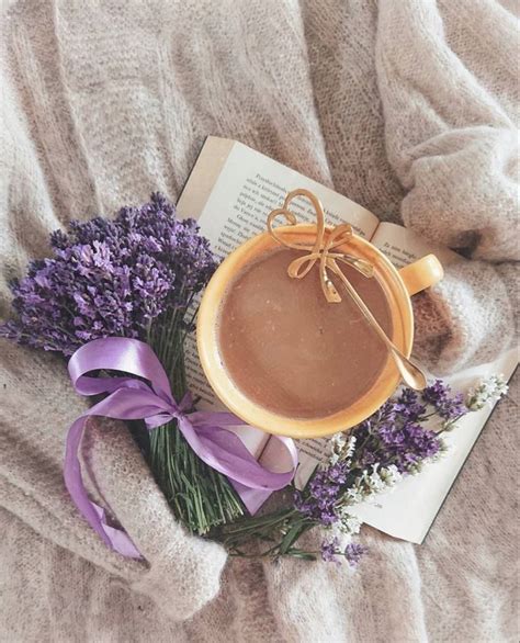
how wide the hot chocolate in mug near [306, 326] is? Answer in centimetres.

11.9

what is distance between the hot chocolate in mug near [306, 326] and the book page near [242, 215]
Answer in centimetres.

13.2

Does the book page near [242, 215] fit in 7 cm of space side to side? (yes/no)

no

How big is the book page near [242, 215] along its longest side? Answer in centimetres.

19.2

please estimate depth for the gold spoon
Answer in centimetres.

54.1

Sanity check: how long is the lavender sprig near [362, 473] really? Answer in centimetres.

18.8

What's the yellow mug near [387, 375]'s width? Answer in centimetres.

11.8

